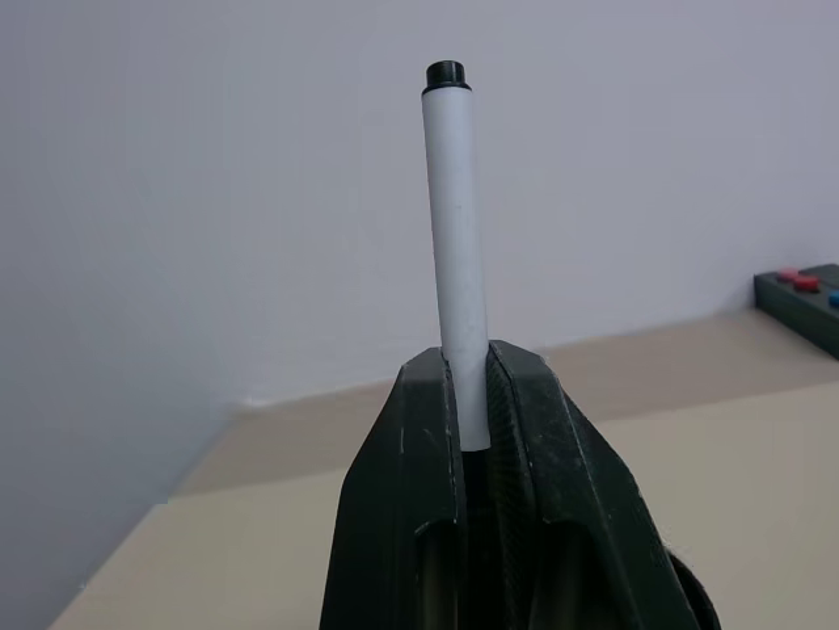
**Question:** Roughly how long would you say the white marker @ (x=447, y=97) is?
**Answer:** About 0.071 metres, I think.

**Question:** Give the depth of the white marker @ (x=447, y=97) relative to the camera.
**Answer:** Looks like 0.092 metres.

